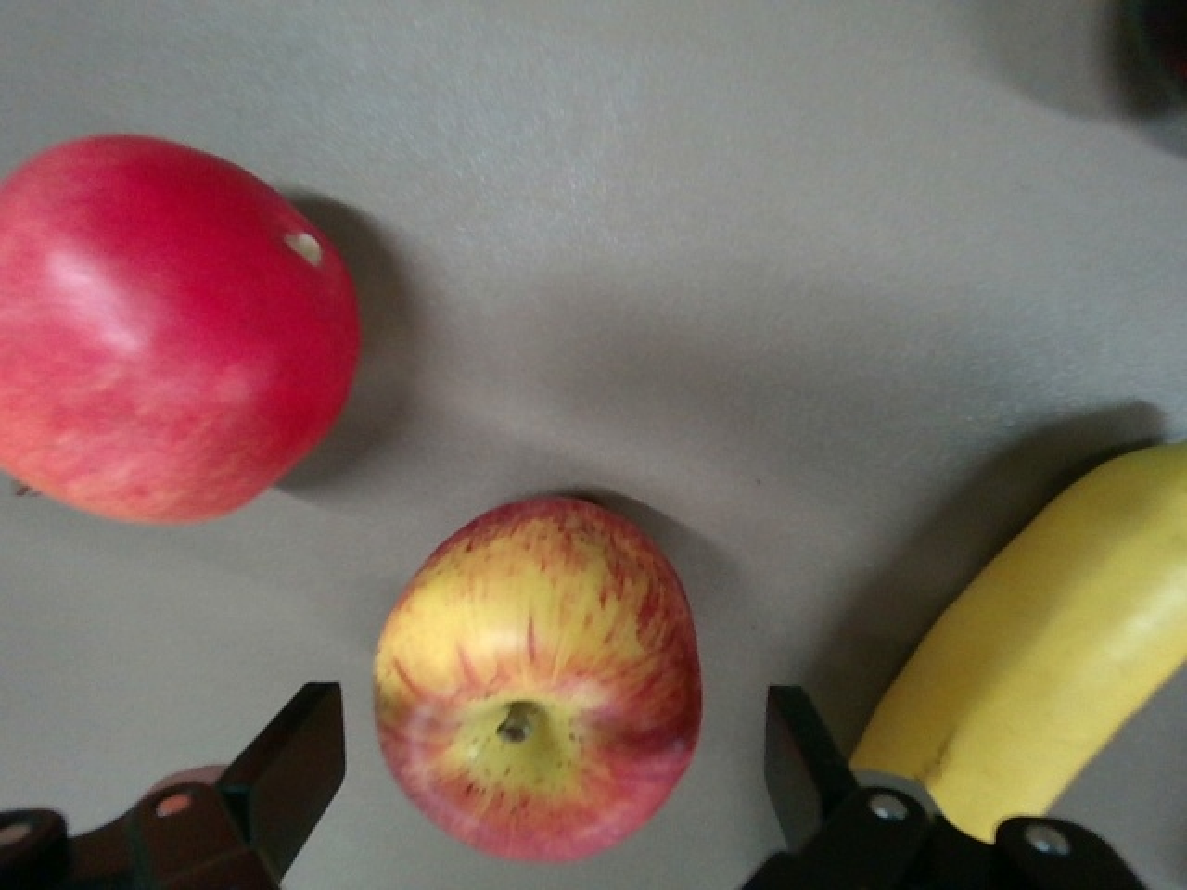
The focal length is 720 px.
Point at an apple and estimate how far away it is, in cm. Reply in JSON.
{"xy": [538, 666], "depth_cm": 13.6}
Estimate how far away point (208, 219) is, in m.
0.130
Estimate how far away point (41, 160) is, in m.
0.127
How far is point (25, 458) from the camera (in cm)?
13.2
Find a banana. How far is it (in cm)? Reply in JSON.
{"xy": [1065, 635], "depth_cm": 15.3}
